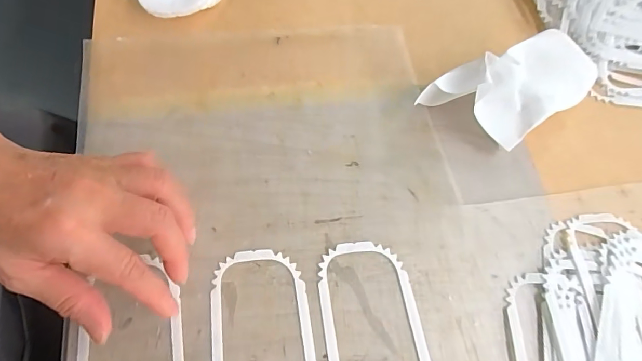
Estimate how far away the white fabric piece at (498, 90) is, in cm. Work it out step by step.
Opposite edges: (415, 103), (597, 71)
Real size ≈ 15.1 cm
Apparent size = √((597 - 415)² + (103 - 71)²) = 185 px
Focal length ≈ 400 px
Distance = focal length × real size / apparent size = 400 × 15.1 / 185 = 32.6 cm
